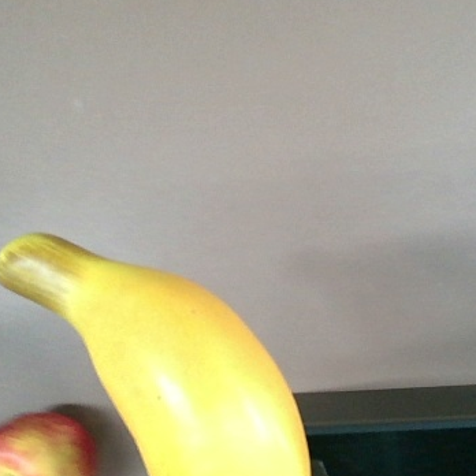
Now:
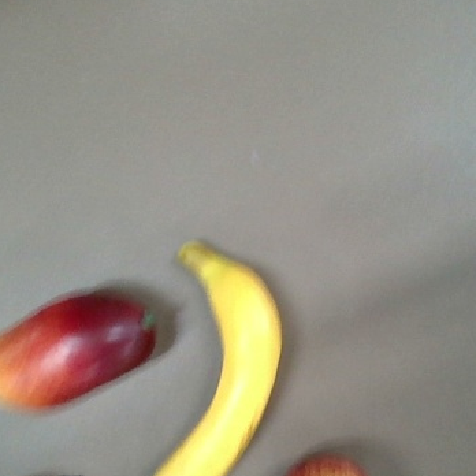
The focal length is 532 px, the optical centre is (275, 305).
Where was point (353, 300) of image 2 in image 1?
hidden
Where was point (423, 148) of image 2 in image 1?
[241, 146]
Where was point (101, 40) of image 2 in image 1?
out of view
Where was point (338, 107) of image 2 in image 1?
[171, 80]
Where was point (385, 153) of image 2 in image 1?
[203, 140]
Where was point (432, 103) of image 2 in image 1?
[263, 104]
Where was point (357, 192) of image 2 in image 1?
[166, 169]
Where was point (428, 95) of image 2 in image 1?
[261, 95]
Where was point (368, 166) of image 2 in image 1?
[184, 147]
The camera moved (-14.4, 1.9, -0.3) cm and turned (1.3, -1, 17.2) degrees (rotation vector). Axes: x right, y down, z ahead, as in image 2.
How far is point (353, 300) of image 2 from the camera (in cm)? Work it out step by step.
Same point in image 1: hidden, so can't triangulate
Depth by eye ≈ 36.6 cm
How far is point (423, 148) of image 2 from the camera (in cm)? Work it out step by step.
Same point in image 1: (241, 146)
Lens distortion: small
Without the rotation = (241, 146) rotated by (-1.3, 1, -17.2) degrees = (207, 175)
Shift in x = 207 − 423 = -216 px
Pixels from centre = 207 − 275 = -68 px
Depth = (focal length × move right − pixels from centre × move ahead) / shift = (532 × (-14.4) − (-68) × (-0.3)) / (-216) = (-7660.8 − 20.4) / (-216) = -7681.2 / (-216) = 35.6 cm
